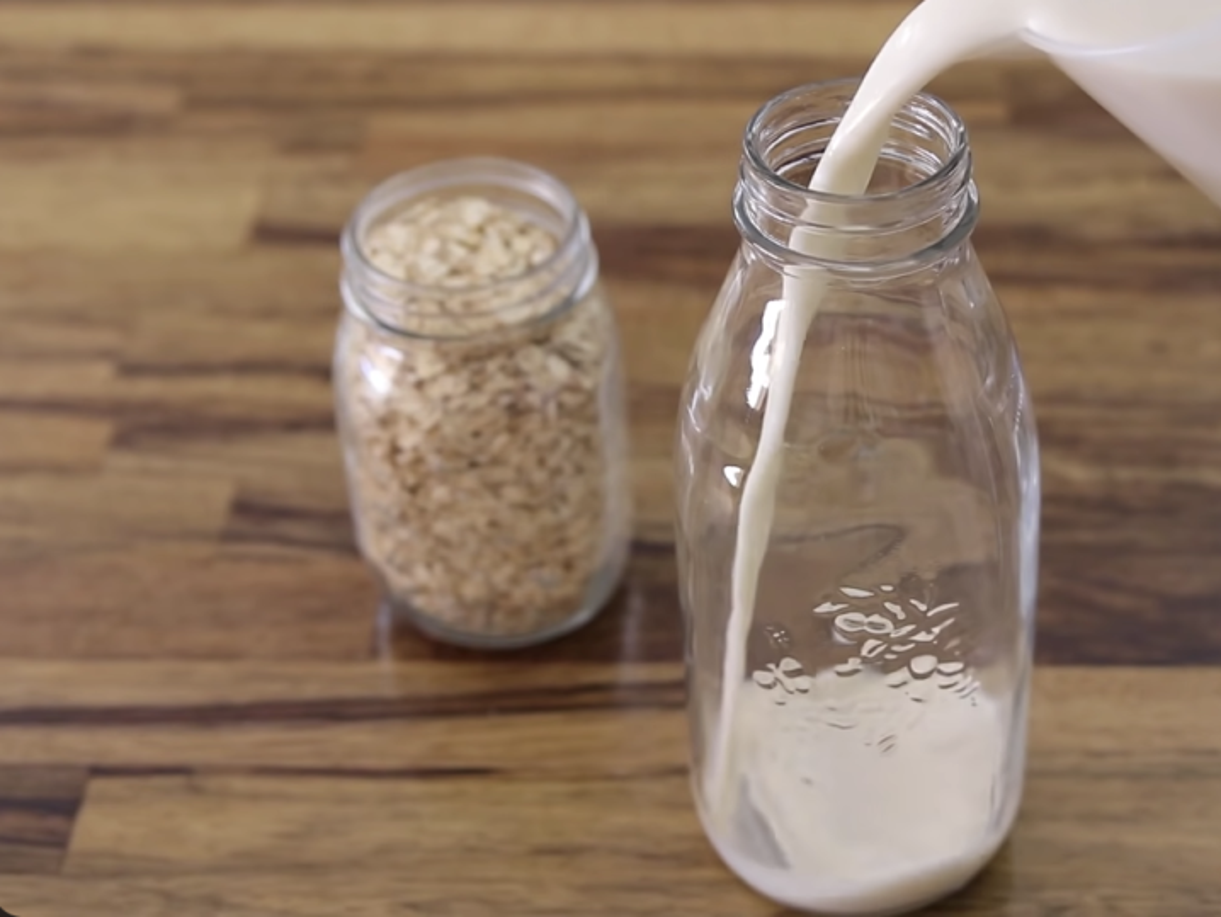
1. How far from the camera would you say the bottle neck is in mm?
That's 601 millimetres.
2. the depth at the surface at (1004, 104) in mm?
It's about 950 millimetres away.
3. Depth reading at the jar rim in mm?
760 millimetres from the camera.
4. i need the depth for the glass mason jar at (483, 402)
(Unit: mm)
About 708 millimetres from the camera.
